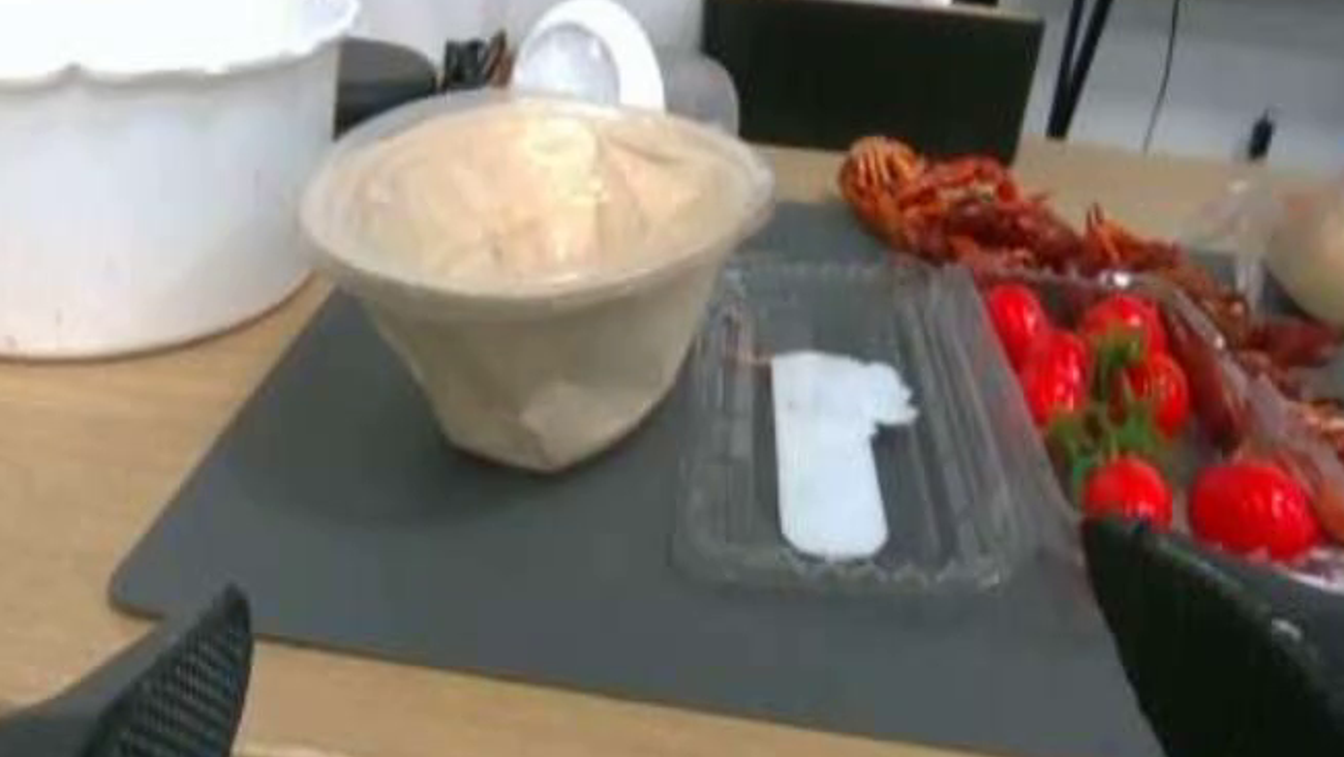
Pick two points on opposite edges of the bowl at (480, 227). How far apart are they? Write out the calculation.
Real size ≈ 13.4 cm
Edge pixels: (335, 145), (688, 344)
Apparent size = sqrt((688 - 335)^2 + (344 - 145)^2) = 405 px
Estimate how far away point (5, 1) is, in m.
0.487
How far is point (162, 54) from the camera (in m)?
0.518
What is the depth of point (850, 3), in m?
0.665
